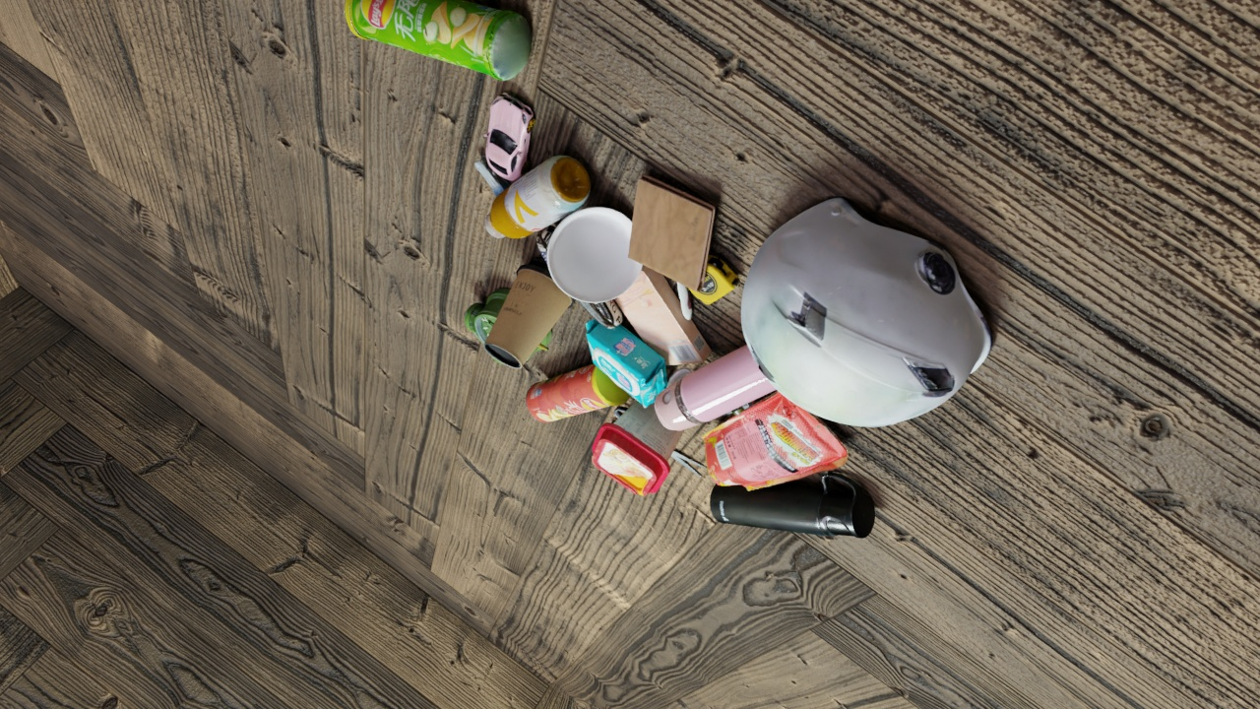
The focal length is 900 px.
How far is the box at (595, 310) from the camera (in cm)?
118.1
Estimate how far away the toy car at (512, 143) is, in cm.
109.4
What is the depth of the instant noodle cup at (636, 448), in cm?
131.8
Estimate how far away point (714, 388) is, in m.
1.09
